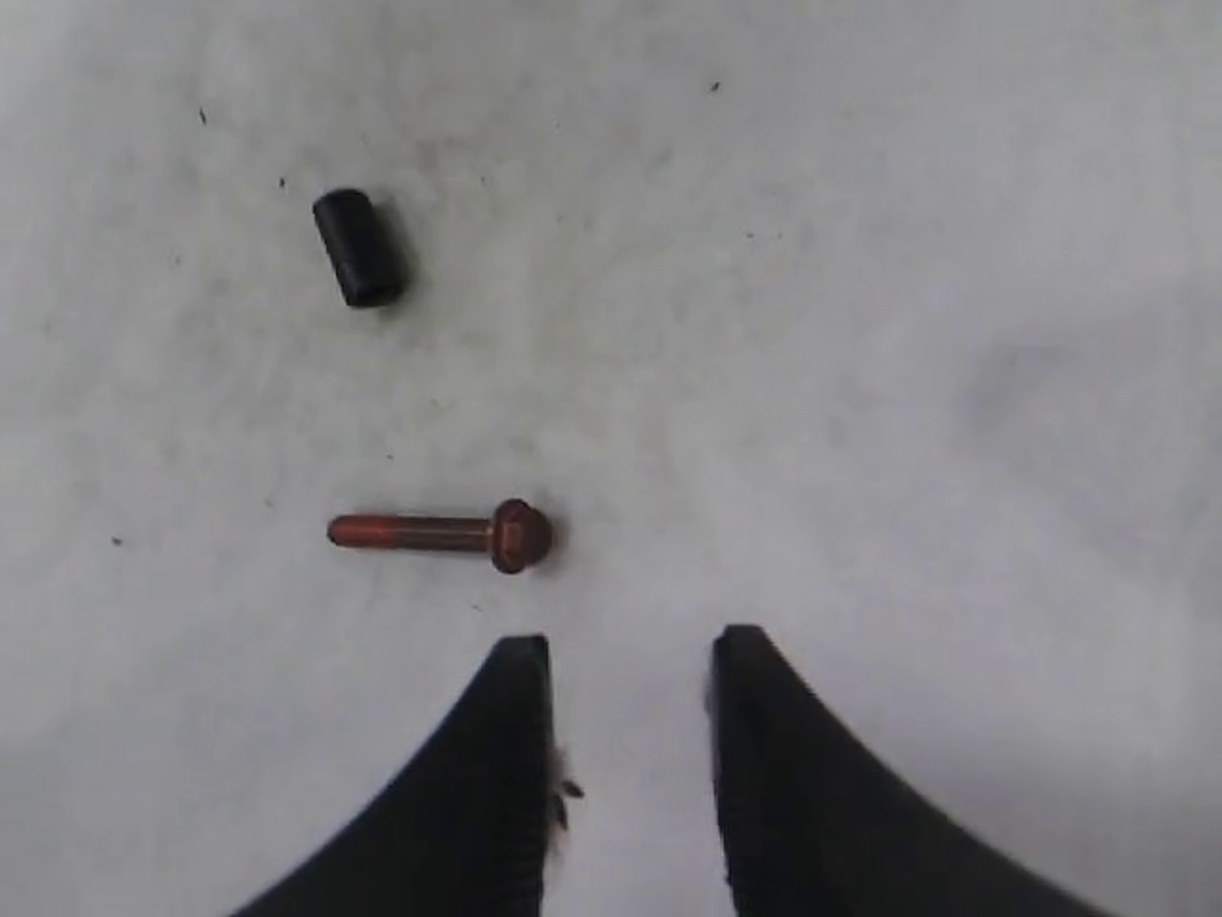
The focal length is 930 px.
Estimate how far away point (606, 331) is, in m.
0.252
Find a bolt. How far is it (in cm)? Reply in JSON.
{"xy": [443, 533], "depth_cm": 25.5}
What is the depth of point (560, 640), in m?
0.252
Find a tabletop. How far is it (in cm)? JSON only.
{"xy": [917, 287], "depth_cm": 21.9}
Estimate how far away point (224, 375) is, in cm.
30.8
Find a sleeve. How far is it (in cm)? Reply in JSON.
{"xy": [358, 247], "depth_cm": 26.6}
